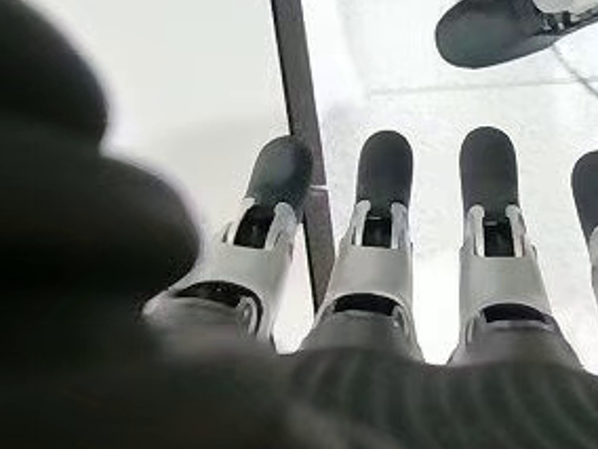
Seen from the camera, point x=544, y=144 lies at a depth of 55.8 cm.
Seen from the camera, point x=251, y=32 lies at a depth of 50.8 cm.
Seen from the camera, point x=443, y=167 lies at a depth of 59.3 cm.
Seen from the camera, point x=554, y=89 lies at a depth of 53.9 cm.
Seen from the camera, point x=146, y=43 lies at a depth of 41.1 cm.
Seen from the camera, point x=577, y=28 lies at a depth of 50.7 cm.
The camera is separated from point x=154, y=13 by 41.8 cm.
